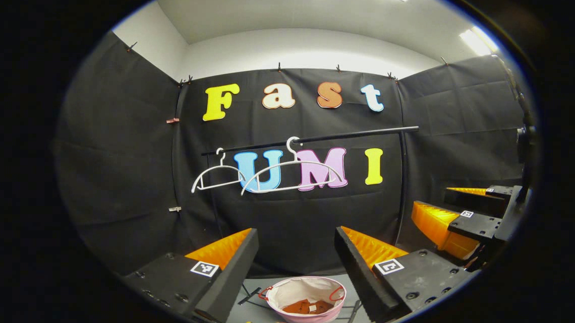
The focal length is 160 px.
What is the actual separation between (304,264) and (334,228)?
16.58 inches

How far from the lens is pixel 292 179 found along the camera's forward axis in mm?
1065

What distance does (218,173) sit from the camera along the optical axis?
1.051 metres

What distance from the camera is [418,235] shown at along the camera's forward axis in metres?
0.758

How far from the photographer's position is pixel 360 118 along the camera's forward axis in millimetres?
1068

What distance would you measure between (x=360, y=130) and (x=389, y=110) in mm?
350

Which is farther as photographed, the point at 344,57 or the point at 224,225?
the point at 344,57

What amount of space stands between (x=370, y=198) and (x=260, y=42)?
1.887 m

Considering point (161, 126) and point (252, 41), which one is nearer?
point (161, 126)

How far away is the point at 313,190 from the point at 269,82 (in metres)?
0.969

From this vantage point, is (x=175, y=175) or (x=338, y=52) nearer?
(x=175, y=175)

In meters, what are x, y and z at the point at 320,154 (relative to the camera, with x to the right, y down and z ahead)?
(0.218, -0.053, 1.062)

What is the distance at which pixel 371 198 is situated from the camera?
1031 mm

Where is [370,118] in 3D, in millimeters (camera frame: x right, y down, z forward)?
(624, -363, 1052)

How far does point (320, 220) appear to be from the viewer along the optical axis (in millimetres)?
1021

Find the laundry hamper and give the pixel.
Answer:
(302, 317)

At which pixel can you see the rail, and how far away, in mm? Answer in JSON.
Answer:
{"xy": [325, 137], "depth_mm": 510}

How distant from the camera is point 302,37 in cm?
119.6

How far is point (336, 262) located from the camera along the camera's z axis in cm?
101.0
